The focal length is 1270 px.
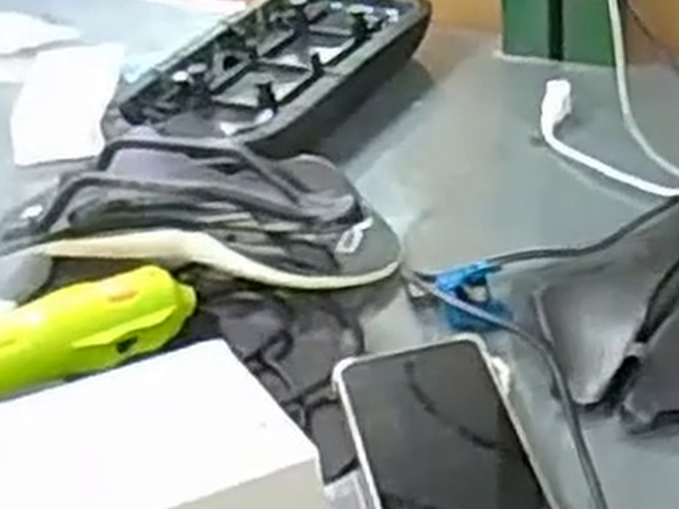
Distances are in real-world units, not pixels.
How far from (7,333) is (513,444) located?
0.846 ft

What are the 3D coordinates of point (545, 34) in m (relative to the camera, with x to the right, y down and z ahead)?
(0.162, -0.174, 0.989)

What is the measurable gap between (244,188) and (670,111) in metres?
0.317

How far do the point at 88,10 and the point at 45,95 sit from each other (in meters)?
0.271

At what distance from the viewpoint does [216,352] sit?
561mm

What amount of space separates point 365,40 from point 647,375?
17.03 inches

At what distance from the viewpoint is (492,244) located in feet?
3.219

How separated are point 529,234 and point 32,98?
0.383 metres

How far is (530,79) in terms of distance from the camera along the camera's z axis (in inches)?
38.61

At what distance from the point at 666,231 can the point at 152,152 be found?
0.316 metres

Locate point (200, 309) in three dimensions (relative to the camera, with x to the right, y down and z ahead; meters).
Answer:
(-0.076, 0.030, 0.730)

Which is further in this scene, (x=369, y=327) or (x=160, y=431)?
(x=369, y=327)

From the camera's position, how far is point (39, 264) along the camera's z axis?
0.813m

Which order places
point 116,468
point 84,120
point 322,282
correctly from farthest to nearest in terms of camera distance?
point 84,120 → point 322,282 → point 116,468

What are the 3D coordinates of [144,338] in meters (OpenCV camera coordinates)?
(-0.101, 0.043, 0.691)

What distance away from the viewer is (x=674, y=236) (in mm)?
749

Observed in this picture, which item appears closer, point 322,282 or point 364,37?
point 322,282

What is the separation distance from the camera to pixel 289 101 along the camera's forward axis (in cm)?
90.7

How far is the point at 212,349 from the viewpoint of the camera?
0.565 meters

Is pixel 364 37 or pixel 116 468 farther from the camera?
pixel 364 37

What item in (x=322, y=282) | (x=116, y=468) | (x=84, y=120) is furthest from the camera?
(x=84, y=120)

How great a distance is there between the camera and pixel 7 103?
964 mm

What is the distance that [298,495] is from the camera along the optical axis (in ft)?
1.642
